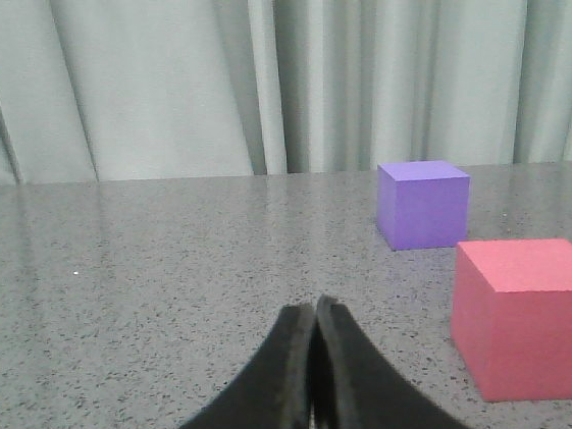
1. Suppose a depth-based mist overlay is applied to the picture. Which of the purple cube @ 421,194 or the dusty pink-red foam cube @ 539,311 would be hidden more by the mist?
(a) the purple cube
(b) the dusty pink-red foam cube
(a)
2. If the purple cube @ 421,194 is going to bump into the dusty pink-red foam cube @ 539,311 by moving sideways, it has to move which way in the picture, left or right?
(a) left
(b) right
(b)
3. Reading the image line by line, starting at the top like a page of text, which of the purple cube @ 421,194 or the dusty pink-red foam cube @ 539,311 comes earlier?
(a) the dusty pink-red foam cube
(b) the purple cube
(b)
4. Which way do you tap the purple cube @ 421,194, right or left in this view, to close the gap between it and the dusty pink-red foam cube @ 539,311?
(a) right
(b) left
(a)
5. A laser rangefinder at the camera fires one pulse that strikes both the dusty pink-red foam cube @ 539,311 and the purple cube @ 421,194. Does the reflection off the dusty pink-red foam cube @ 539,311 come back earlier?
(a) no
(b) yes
(b)
